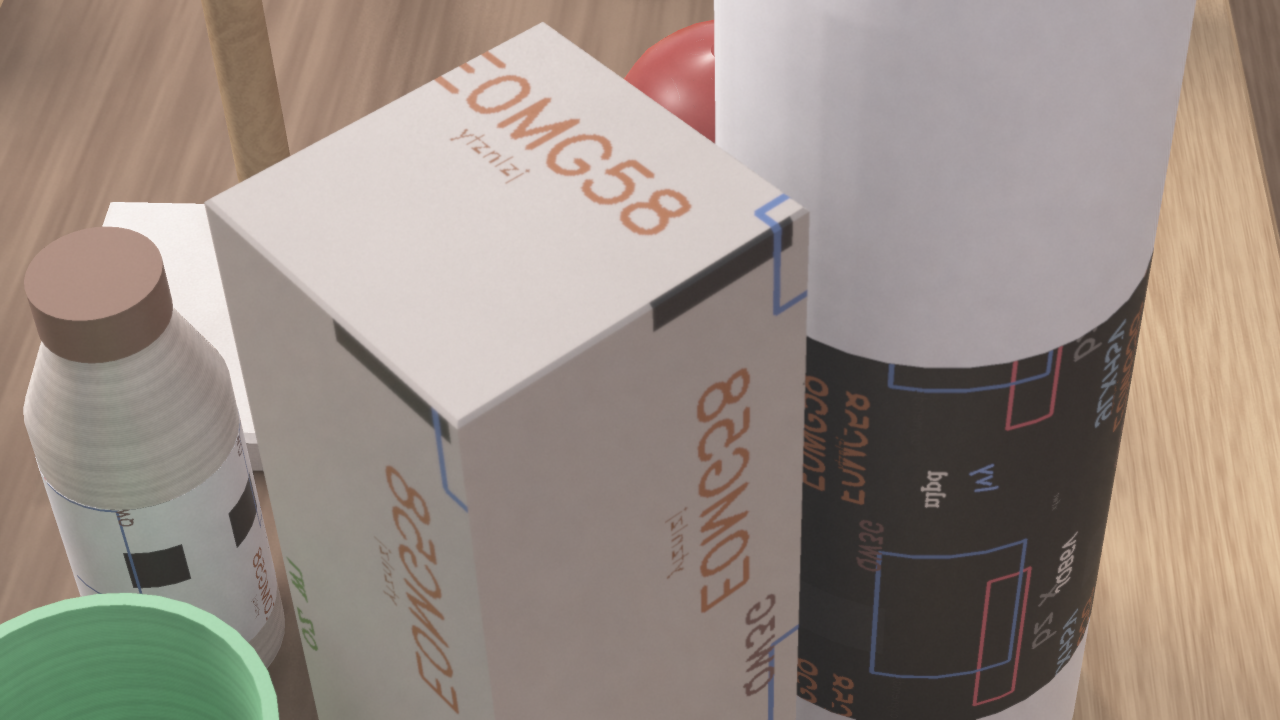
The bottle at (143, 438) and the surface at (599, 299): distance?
The straight-line distance between the bottle at (143, 438) and the surface at (599, 299) is 7.2 inches.

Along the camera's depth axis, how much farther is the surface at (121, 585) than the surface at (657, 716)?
Seen from the camera, the surface at (121, 585) lies further off than the surface at (657, 716) by about 4.2 inches.

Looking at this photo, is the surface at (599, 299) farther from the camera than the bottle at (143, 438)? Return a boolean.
False

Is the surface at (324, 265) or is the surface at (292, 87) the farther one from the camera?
In terms of distance to the camera, between the surface at (324, 265) and the surface at (292, 87) the larger belongs to the surface at (292, 87).

